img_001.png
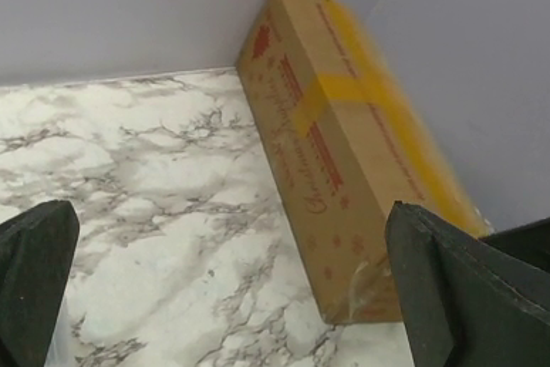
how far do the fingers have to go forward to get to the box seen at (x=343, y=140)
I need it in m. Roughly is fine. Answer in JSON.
{"result_m": 0.29}

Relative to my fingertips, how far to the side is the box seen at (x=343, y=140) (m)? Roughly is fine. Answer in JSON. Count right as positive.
{"right_m": 0.10}

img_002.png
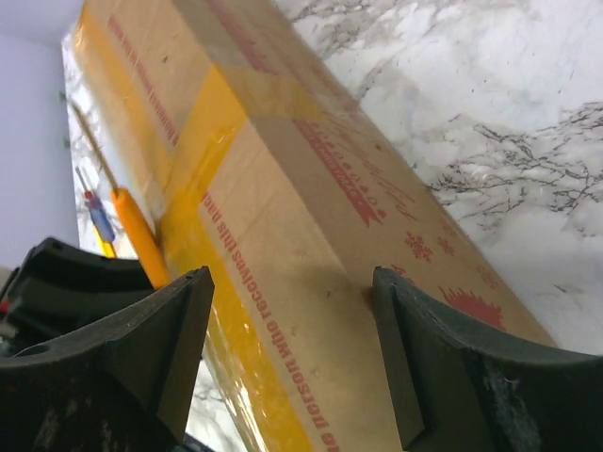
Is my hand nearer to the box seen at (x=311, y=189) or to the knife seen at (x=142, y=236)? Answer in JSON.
{"result": "box"}

